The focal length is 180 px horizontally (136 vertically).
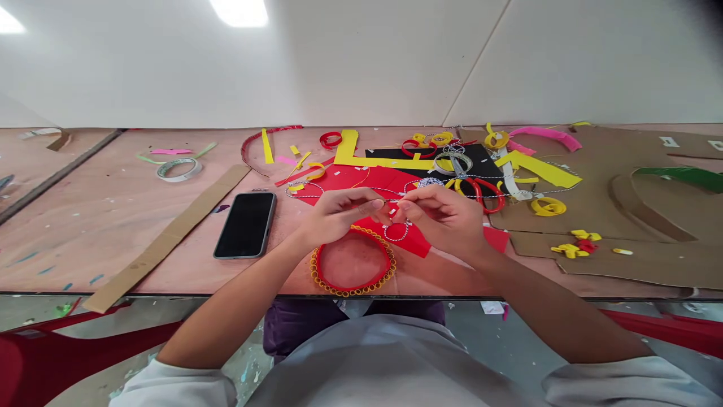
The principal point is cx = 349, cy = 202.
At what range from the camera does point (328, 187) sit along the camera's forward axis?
1.294 feet

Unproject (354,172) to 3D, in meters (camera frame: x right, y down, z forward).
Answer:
(0.012, -0.095, 0.422)

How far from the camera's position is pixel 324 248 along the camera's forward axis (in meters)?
0.315

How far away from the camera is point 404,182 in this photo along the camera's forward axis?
1.308 feet

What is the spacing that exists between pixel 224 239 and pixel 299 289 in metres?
0.174

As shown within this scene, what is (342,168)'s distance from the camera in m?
0.430

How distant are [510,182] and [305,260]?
45.1cm

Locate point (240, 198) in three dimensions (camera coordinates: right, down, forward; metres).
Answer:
(-0.226, -0.011, 0.370)

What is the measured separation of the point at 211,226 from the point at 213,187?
0.411 ft

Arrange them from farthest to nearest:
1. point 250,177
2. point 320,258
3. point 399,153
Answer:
point 399,153, point 250,177, point 320,258

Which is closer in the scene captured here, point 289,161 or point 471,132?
point 289,161

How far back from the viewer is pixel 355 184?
401mm

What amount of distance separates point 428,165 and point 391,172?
9.7 centimetres

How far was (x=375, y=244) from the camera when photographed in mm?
314

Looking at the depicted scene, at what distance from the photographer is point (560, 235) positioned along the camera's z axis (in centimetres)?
32.6

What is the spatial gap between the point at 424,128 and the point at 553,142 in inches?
13.24

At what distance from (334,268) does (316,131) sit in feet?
1.597

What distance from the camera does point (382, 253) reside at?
303mm

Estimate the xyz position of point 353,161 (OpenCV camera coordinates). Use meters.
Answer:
(0.009, -0.136, 0.444)

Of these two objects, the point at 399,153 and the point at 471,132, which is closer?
the point at 399,153

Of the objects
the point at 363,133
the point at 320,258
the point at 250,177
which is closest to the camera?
the point at 320,258

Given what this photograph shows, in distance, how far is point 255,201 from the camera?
14.30 inches

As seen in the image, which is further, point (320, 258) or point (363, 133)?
point (363, 133)
